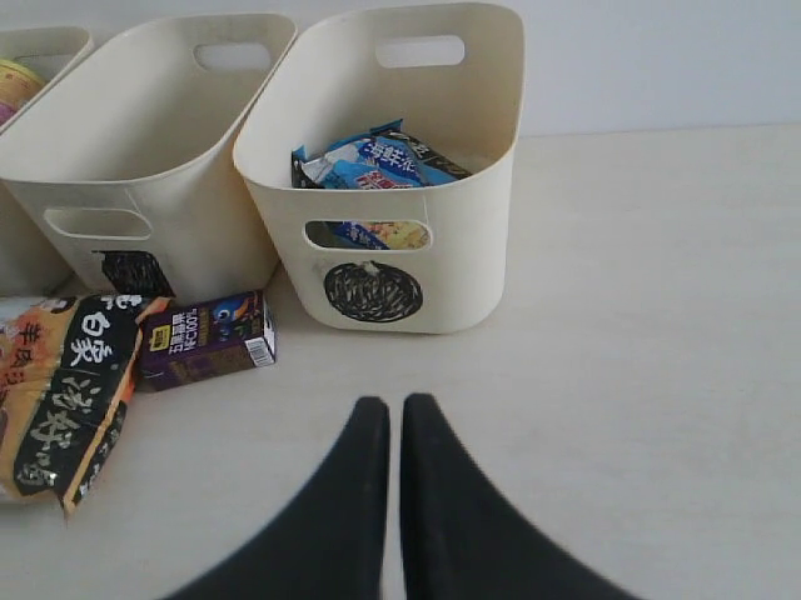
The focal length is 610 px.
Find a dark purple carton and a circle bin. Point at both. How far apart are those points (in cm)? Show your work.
Dark purple carton: at (223, 336), depth ≈ 43.1 cm
Circle bin: at (366, 69), depth ≈ 55.0 cm
Difference in the image plane ≈ 24.5 cm
Depth difference = 55.0 - 43.1 = 11.9 cm
Distance = √(difference in the image plane² + depth difference²) = √(24.5² + 11.9²) = 27.2 cm
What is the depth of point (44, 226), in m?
0.434
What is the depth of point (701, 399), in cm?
38.3
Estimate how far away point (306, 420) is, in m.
0.412
